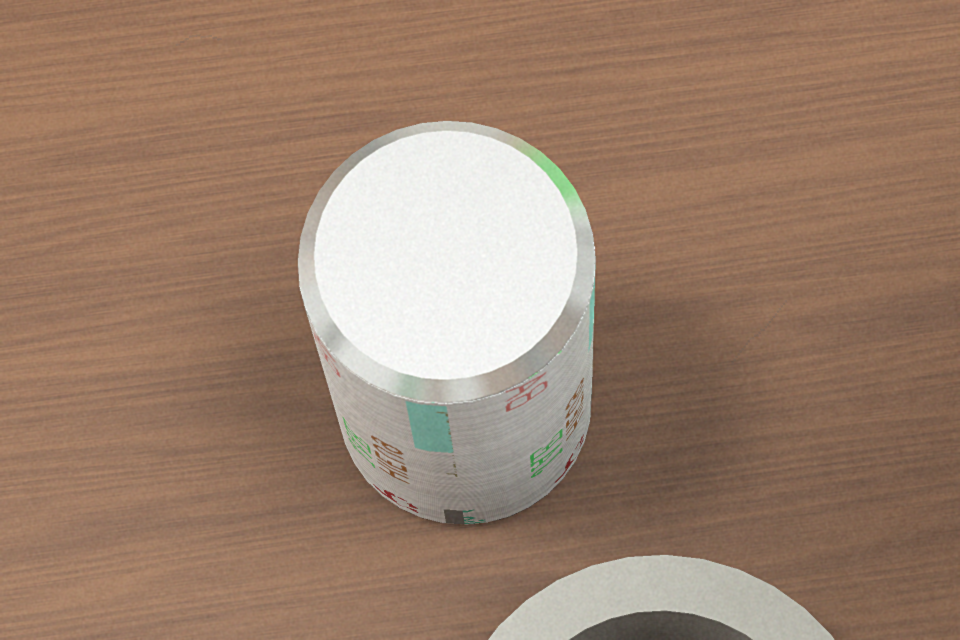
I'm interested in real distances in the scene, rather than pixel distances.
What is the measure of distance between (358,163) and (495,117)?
13.9 centimetres

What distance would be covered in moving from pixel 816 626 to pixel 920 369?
0.321 ft

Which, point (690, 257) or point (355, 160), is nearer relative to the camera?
point (355, 160)

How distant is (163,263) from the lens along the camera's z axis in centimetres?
73.6

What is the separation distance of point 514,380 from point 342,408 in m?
0.07

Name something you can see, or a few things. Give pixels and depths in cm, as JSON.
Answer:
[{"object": "can", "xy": [453, 318], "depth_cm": 60.0}]

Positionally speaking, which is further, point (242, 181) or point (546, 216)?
point (242, 181)

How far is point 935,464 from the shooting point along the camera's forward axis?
71.2cm

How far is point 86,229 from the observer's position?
0.74 m

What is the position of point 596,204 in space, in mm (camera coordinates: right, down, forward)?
(31, -31, 737)

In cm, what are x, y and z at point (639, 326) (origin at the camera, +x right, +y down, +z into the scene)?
(4.2, 0.2, 72.6)

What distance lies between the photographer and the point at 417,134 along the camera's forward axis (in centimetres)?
61.4

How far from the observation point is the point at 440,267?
60.4 centimetres

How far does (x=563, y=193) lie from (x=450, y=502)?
0.357ft

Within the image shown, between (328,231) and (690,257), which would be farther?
(690,257)

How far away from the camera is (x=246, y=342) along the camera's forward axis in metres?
0.73

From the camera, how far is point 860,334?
2.374ft

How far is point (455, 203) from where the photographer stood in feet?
2.00
